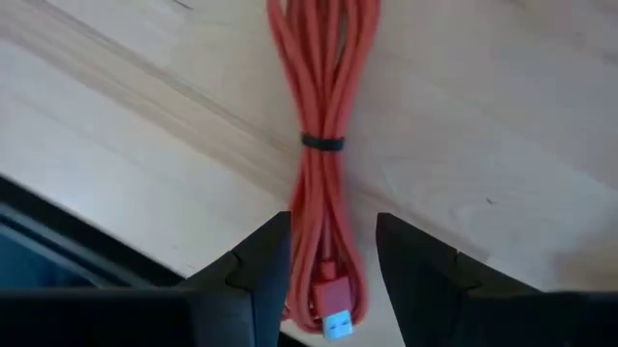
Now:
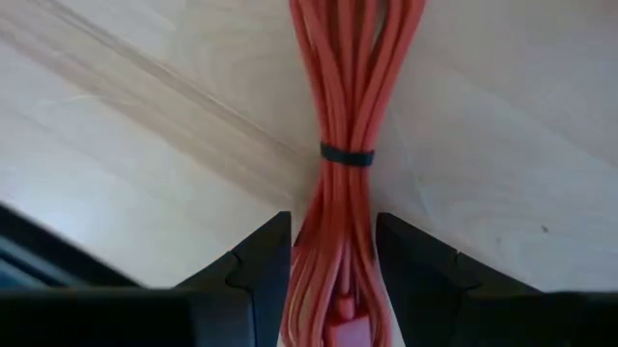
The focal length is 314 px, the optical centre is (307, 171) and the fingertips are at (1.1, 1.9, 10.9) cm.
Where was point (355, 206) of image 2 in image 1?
[331, 186]
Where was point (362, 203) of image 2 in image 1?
[336, 183]
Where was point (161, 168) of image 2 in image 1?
[166, 156]
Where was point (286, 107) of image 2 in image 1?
[269, 104]
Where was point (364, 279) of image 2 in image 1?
[343, 248]
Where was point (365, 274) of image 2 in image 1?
[343, 244]
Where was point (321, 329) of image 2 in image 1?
[307, 288]
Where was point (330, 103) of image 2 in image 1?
[302, 100]
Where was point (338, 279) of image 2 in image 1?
[319, 246]
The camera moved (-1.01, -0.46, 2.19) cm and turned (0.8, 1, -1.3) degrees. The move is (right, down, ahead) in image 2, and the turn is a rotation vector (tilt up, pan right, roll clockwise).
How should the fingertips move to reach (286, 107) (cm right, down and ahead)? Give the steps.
Same point in image 1: (269, 104)
Lens distortion: small
With the camera's turn undone = (269, 104) rotated by (-0.8, -1, 1.3) degrees = (265, 108)
Shift in x = 265 - 286 = -21 px
Pixels from centre = 265 - 307 = -42 px
Depth = (focal length * move right - pixels from centre * move ahead) / shift = (314 * (-1.01) - (-42) * 2.19) / (-21) = (-317.14 - (-91.98)) / (-21) = -225.16 / (-21) = 10.7 cm
Right of the camera = (x - centre x) * depth / focal length = (286 - 307) * 10.7 / 314 = -0.7 cm
Down from the camera = (y - centre y) * depth / focal length = (107 - 171) * 10.7 / 314 = -2.2 cm
Offset = (right, down, depth) - fingertips = (-0.7, -2.2, 10.7) - (1.1, 1.9, 10.9) = (-1.8, -4.1, -0.2) cm
Between the fingers? no
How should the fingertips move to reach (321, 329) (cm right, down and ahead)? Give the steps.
Same point in image 1: (307, 288)
Lens distortion: small
With the camera's turn undone = (307, 288) rotated by (-0.8, -1, 1.3) degrees = (299, 293)
Shift in y = 293 - 329 = -36 px
Pixels from centre = 293 - 171 = 122 px
Depth = (focal length * move down - pixels from centre * move ahead) / shift = (314 * (-0.46) - 122 * 2.19) / (-36) = (-144.44 - 267.18) / (-36) = -411.62 / (-36) = 11.4 cm
Right of the camera = (x - centre x) * depth / focal length = (321 - 307) * 11.4 / 314 = 0.5 cm
Down from the camera = (y - centre y) * depth / focal length = (329 - 171) * 11.4 / 314 = 5.7 cm
Offset = (right, down, depth) - fingertips = (0.5, 5.7, 11.4) - (1.1, 1.9, 10.9) = (-0.6, 3.8, 0.5) cm
Between the fingers? no
